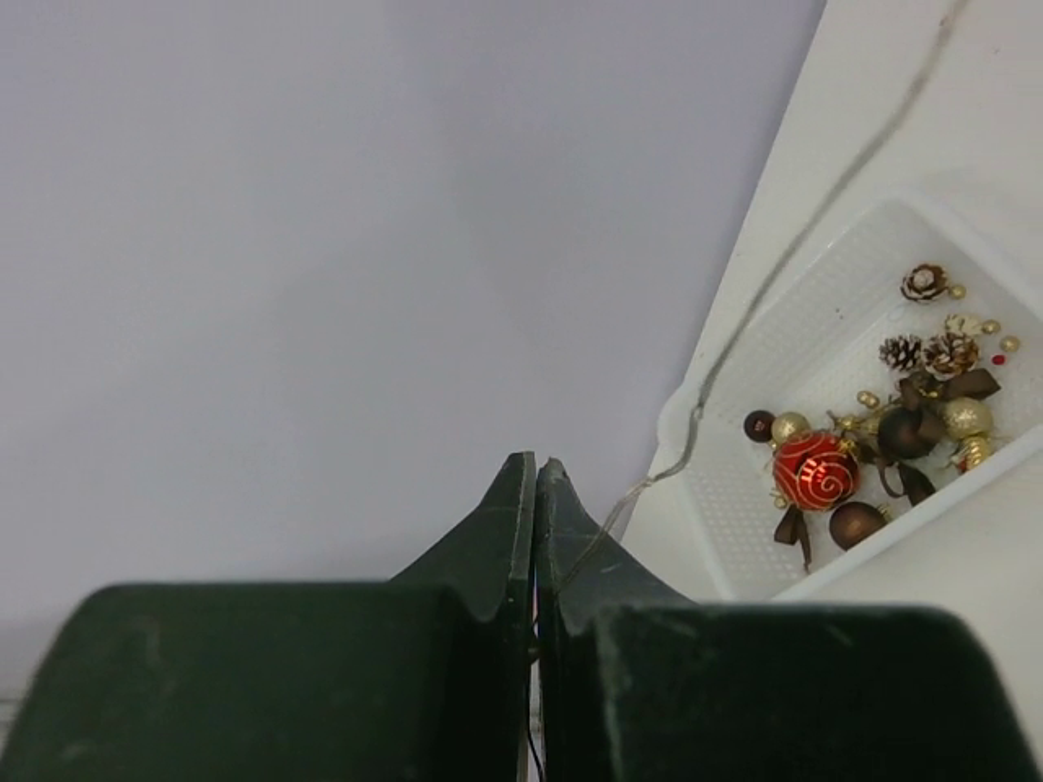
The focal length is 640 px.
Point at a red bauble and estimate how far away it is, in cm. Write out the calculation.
Location: (817, 465)
Opposite edges: (797, 434), (833, 506)
Size in the image = sqrt((833 - 797)^2 + (506 - 434)^2) = 80 px
True size ≈ 7.1 cm
Distance = focal length * true size / size in the image = 640 * 7.1 / 80 = 56.8 cm
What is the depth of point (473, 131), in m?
0.686
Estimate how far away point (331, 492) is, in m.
0.708
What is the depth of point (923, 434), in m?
0.520
